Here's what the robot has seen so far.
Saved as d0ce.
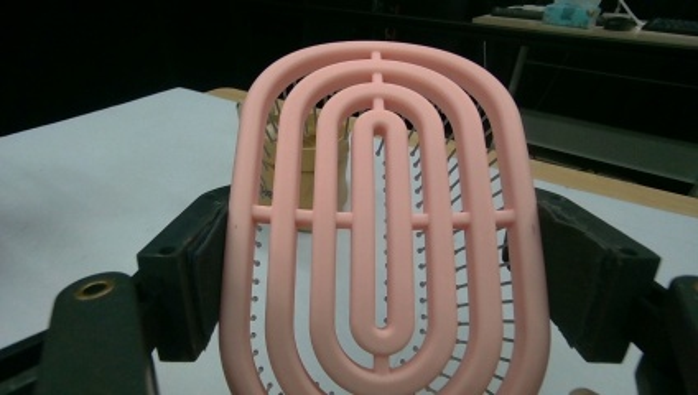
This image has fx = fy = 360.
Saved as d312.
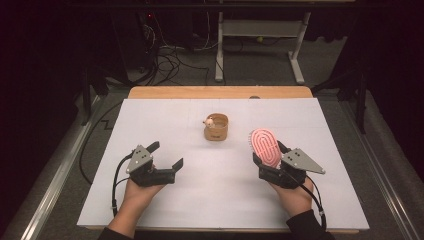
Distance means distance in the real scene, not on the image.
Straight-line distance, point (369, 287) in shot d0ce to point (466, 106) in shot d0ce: 49 mm.
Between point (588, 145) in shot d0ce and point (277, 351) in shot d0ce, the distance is 1731 mm.
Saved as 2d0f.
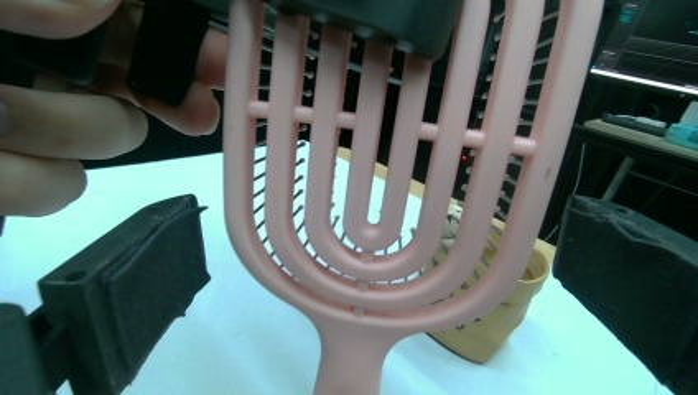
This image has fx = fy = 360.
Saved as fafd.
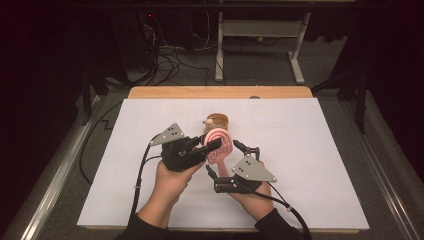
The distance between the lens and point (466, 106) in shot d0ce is 87 mm.
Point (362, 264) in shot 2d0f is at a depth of 77 mm.
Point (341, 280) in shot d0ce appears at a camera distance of 250 mm.
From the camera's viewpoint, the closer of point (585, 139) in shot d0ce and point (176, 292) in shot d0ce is point (176, 292) in shot d0ce.
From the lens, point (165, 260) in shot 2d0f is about 85 mm away.
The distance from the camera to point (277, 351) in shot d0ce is 73 mm.
